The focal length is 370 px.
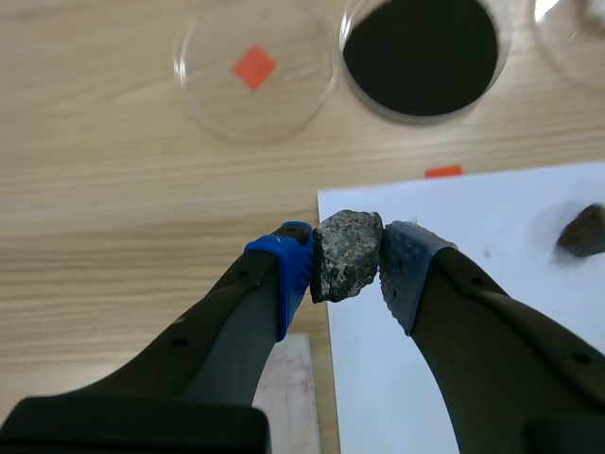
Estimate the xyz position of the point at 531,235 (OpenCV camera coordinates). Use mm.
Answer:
(118, 1, 192)

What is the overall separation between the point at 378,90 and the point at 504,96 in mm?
66

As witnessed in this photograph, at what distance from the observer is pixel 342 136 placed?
20.0 centimetres

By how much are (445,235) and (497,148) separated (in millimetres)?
53

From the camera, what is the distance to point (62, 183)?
0.21 m

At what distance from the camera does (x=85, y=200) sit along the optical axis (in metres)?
0.21

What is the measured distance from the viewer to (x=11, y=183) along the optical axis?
0.21 metres

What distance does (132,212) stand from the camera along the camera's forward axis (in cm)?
20.9

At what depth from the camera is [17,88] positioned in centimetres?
21.5

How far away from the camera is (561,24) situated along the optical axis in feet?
0.63

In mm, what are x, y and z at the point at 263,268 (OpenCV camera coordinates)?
(-12, 10, 106)

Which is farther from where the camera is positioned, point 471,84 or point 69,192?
point 69,192

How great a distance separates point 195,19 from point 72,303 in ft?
0.58

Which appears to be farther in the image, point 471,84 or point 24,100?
point 24,100

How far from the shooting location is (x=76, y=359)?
8.33 inches

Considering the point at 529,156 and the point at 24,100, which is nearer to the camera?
the point at 529,156

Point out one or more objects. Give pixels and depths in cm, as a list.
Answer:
- mineral (347, 256): 12.7 cm

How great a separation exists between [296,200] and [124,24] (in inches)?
5.59
